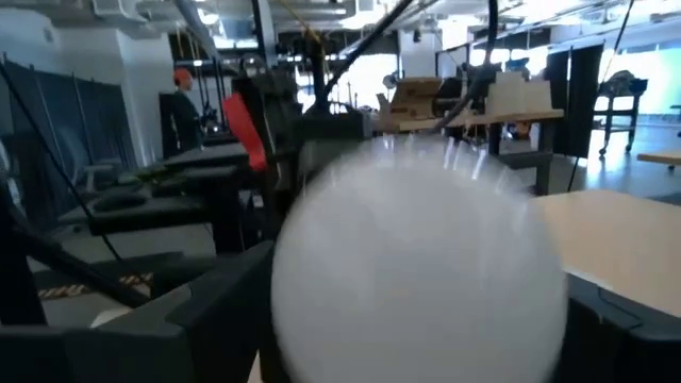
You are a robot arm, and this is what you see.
the blurred globe at column 417, row 287 depth value:
7 centimetres
straight-line distance the blurred globe at column 417, row 287 to the point at column 246, row 248:
95 centimetres
the point at column 246, row 248 observed depth:
96 centimetres
depth reading for the point at column 161, row 180:
109 centimetres
the point at column 631, row 146-the point at column 601, row 298 closer to camera:
the point at column 601, row 298
more distant: the point at column 97, row 64 or the point at column 425, row 354:
the point at column 97, row 64
the point at column 387, row 215 distance to camera:
7 centimetres
estimated 3D distance, the point at column 387, row 215 to the point at column 425, row 354:
3 centimetres
